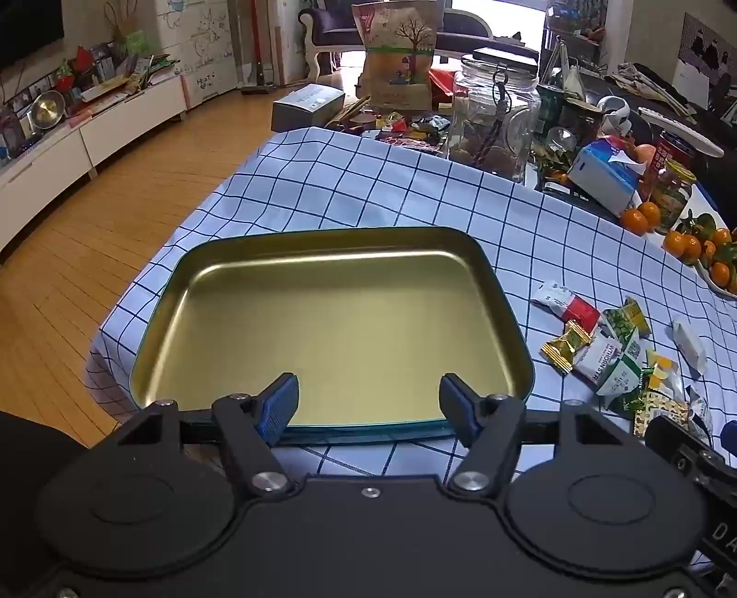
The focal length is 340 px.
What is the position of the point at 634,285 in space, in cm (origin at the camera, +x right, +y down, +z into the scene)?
(33.5, -1.9, 34.5)

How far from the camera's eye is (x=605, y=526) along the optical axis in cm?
4.0

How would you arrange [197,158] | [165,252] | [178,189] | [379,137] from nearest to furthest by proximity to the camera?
[165,252] < [379,137] < [178,189] < [197,158]

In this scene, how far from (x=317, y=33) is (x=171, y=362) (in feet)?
8.010

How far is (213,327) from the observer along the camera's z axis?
29.6 cm

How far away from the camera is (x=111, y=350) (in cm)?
29.5

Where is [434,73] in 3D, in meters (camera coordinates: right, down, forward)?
(0.127, -0.465, 0.585)

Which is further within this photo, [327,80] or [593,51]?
[327,80]

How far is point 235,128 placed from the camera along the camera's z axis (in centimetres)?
148.8

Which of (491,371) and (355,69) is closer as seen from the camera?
(491,371)

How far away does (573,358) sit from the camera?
267 millimetres

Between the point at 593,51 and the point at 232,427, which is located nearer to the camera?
the point at 232,427

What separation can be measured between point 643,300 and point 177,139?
6.499 ft

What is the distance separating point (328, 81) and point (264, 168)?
86.33 inches

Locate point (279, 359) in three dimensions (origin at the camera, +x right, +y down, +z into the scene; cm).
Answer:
(-7.8, 5.0, 27.8)

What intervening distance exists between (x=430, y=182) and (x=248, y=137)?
1.315 m

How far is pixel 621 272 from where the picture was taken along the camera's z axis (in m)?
0.358

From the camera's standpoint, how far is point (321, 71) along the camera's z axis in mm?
2148

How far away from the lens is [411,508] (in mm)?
53

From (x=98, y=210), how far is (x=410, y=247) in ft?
4.502

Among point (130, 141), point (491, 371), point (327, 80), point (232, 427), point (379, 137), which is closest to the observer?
point (232, 427)

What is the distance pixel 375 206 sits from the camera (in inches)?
15.67

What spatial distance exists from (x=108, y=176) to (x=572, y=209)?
1861mm
